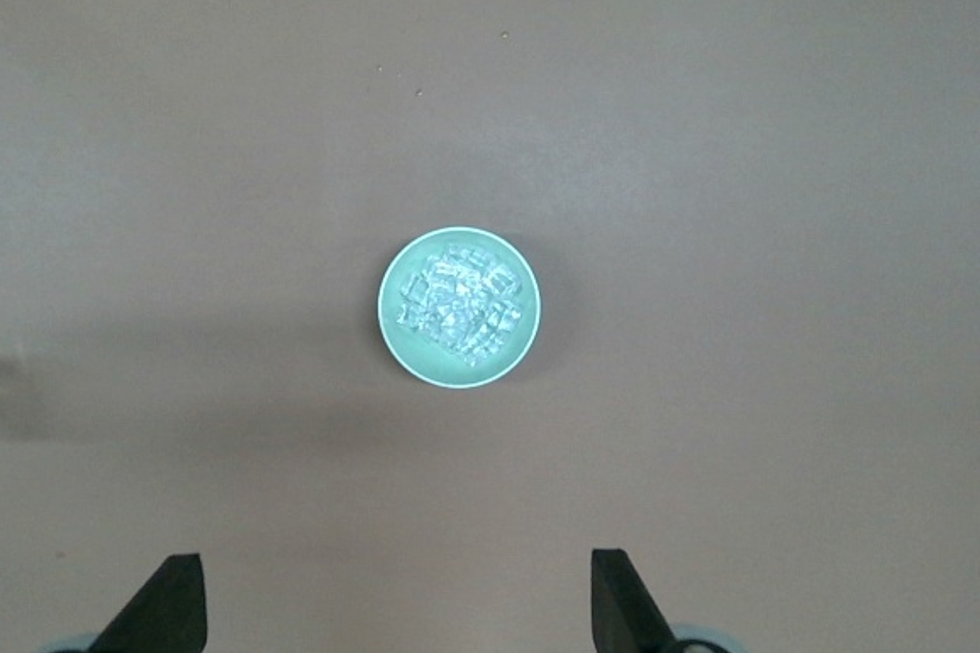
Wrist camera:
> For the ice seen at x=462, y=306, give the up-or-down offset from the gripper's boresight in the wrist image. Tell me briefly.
Go 2.7 centimeters up.
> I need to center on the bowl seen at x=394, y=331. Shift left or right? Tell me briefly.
Left, no doubt.
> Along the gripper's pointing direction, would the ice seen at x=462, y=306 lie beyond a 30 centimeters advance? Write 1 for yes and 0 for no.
1
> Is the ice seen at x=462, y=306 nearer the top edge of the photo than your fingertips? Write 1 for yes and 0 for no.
1.
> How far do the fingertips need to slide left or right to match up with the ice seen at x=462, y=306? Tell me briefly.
Looks like 3.3 centimeters right.
